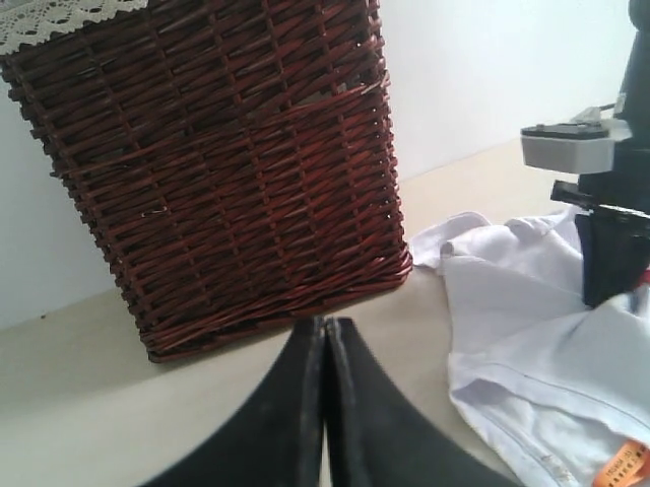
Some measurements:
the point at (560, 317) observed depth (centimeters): 40.7
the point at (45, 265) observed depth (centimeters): 63.3
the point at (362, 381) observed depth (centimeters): 8.6
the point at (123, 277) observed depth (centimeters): 43.8
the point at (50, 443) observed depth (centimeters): 43.7
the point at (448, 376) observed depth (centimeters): 38.5
